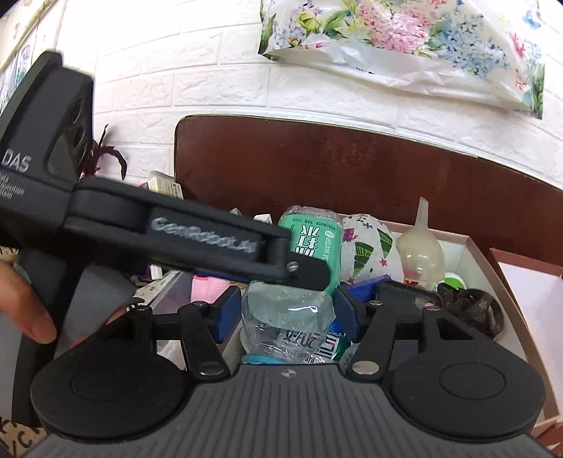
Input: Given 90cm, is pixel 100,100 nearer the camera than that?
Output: yep
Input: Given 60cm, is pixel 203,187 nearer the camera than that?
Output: yep
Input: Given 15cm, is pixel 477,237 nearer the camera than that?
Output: nope
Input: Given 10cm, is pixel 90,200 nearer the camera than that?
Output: yep
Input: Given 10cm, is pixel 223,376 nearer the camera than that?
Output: yep
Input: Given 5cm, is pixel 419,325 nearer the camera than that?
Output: nope
